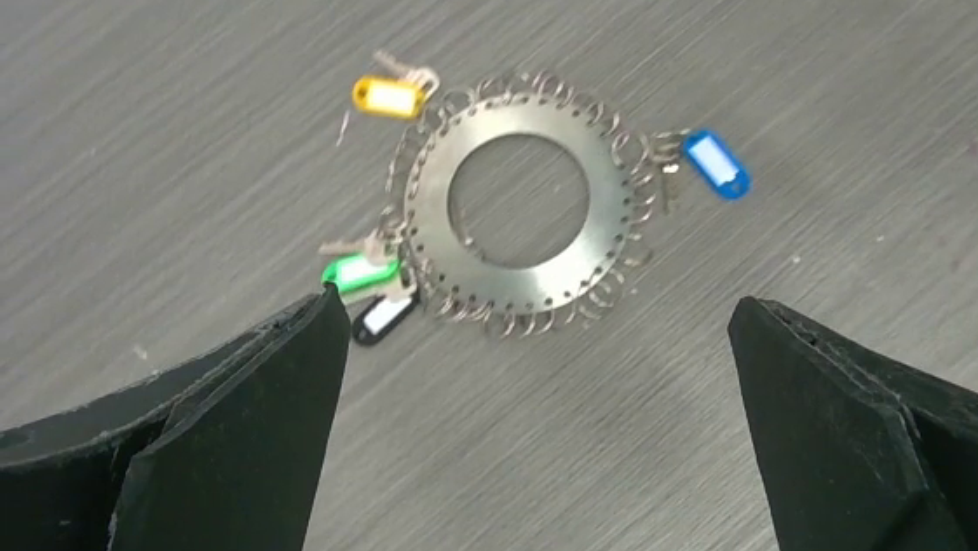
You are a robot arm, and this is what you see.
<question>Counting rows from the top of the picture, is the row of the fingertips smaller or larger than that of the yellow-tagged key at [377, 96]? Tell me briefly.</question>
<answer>The row number is larger for the fingertips.</answer>
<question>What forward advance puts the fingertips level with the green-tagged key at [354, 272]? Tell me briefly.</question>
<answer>165 mm in the pointing direction.</answer>
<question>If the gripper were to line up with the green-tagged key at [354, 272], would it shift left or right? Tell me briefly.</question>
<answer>Pretty sure it's left.</answer>
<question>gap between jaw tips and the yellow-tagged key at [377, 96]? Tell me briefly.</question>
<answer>That's about 330 mm.</answer>
